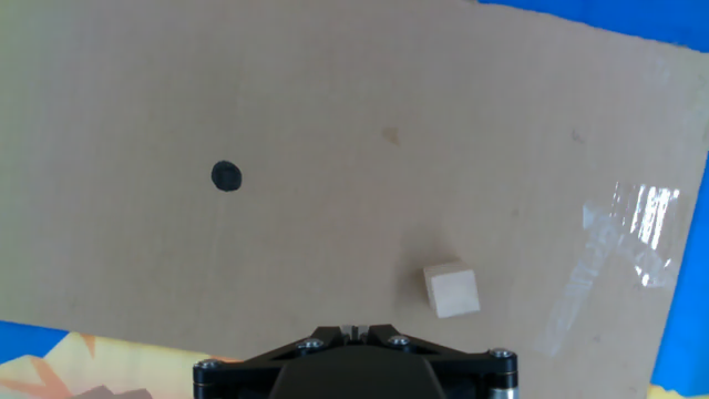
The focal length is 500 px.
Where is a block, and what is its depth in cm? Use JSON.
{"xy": [451, 286], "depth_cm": 34.6}
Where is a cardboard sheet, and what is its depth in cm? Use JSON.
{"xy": [424, 123], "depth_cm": 36.7}
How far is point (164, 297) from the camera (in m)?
0.368
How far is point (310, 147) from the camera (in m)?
0.365
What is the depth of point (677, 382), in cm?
39.8
